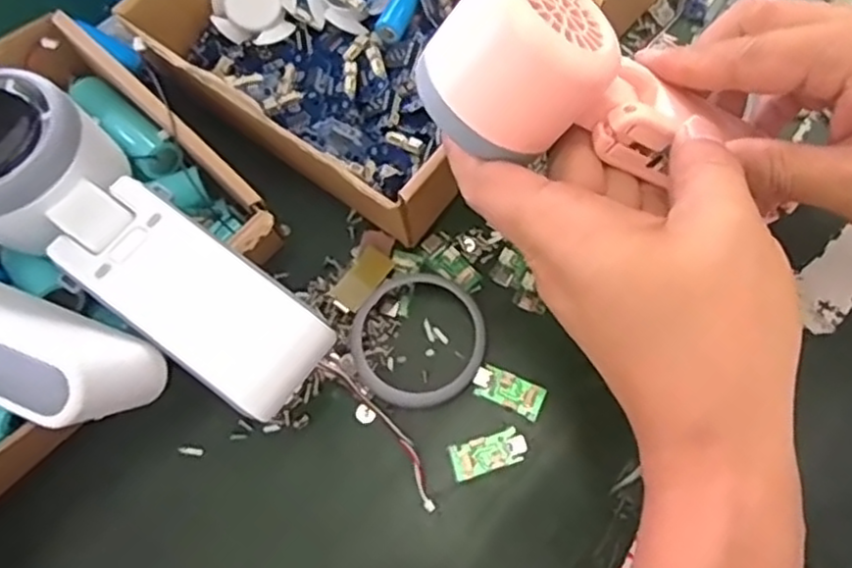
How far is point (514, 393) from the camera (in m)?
0.309
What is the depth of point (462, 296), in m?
0.308
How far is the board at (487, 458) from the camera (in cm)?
30.1
